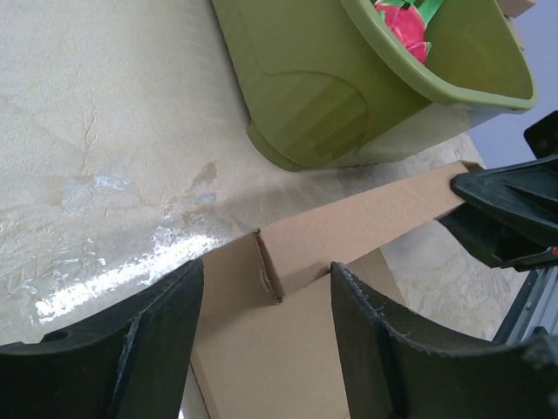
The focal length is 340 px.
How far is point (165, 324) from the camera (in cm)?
9.9
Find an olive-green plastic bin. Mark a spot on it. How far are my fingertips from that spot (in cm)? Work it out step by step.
Where the fingertips would meet: pixel (265, 268), depth ~ 14.8 cm
Olive-green plastic bin: pixel (337, 95), depth ~ 23.8 cm
Ahead = object depth - fingertip depth = 23.8 - 14.8 = 9.0 cm
Right of the fingertips ~ 4.5 cm
Down from the fingertips ~ -10.6 cm
Total distance = sqrt(ahead**2 + right**2 + down**2) = sqrt(9.0**2 + 4.5**2 + (-10.6)**2) = 14.6 cm
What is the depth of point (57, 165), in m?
0.228
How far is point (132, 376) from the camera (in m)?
0.078
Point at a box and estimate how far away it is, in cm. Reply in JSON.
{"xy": [266, 358], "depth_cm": 26.5}
